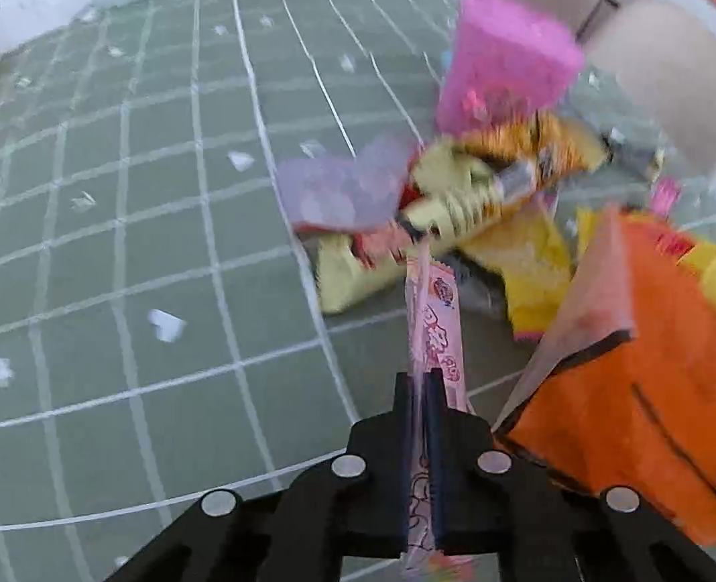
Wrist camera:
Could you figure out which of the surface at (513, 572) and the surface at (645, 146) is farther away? The surface at (645, 146)
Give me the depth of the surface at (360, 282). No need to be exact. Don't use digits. Eighteen centimetres
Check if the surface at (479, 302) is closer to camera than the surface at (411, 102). Yep
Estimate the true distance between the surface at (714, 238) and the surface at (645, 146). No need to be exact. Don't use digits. Twelve centimetres
